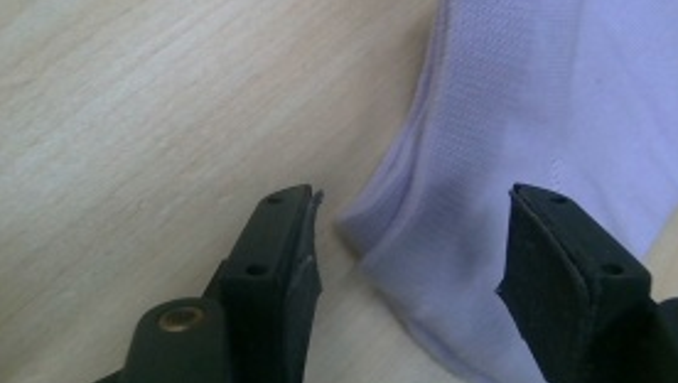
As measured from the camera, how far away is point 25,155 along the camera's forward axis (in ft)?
0.320

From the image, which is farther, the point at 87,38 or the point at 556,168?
the point at 556,168

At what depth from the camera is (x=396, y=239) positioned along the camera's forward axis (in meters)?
0.115

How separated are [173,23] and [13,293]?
58 mm

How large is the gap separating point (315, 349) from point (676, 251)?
0.110m

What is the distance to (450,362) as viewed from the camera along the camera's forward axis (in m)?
0.122

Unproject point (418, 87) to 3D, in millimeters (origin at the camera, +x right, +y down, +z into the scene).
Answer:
(19, -24, 123)

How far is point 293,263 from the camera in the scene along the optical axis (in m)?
0.075

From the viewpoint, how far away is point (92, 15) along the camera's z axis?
0.336 ft

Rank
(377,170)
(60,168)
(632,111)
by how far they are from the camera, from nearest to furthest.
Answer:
(60,168) → (377,170) → (632,111)

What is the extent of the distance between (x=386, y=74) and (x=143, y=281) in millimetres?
68

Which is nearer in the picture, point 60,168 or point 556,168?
point 60,168

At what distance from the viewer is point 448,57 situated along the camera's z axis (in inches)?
4.59

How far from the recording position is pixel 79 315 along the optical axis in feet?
0.325

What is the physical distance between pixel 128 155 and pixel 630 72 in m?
0.126

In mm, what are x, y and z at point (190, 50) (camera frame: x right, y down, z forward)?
(-30, -28, 108)

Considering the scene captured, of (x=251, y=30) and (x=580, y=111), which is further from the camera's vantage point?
(x=580, y=111)

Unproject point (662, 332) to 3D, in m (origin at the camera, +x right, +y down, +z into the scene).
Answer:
(0.040, 0.017, 0.064)

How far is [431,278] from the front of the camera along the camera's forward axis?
117mm

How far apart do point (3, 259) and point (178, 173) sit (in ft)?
0.109

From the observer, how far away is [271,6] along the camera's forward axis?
114 mm

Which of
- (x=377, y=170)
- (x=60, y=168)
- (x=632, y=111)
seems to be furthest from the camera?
(x=632, y=111)

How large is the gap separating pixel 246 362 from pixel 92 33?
7.0 cm
